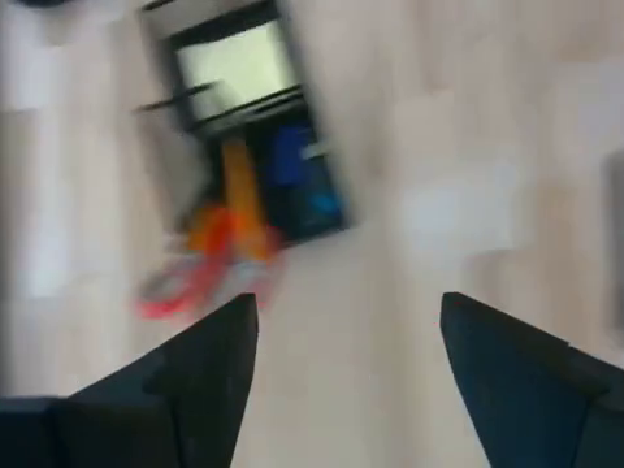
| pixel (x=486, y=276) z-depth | 31.5 cm |
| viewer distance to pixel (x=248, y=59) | 35.1 cm |
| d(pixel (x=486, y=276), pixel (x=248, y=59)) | 25.8 cm |
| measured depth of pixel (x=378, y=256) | 32.9 cm |
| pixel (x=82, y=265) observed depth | 36.7 cm |
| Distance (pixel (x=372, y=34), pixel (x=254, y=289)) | 22.8 cm |
